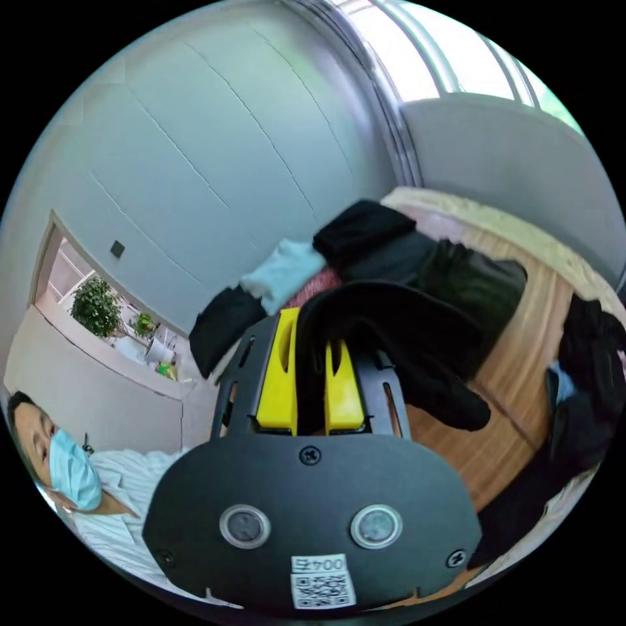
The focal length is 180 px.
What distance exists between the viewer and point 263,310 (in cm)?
64.3
